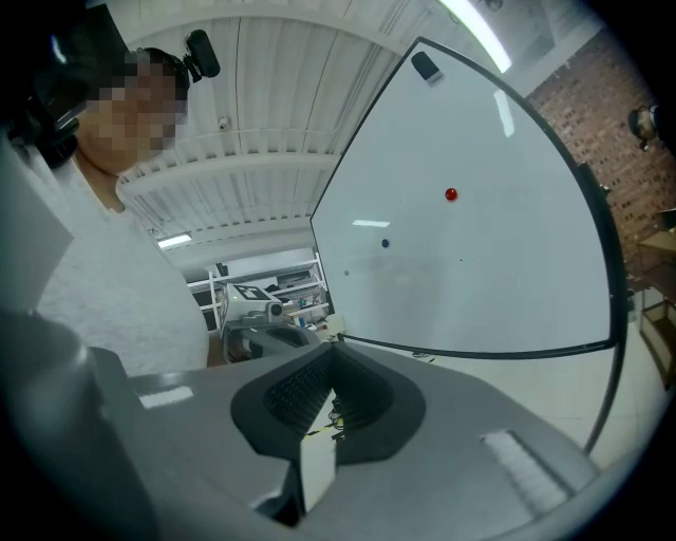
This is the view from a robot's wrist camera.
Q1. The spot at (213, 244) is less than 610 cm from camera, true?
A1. yes

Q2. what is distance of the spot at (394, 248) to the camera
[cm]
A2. I'd say 51.0 cm.

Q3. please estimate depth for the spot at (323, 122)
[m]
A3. The spot at (323, 122) sits about 1.444 m away.

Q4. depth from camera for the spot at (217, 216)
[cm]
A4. 233.2 cm.

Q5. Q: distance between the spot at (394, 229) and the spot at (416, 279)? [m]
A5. Looks like 0.174 m.

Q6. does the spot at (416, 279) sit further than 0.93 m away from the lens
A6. no

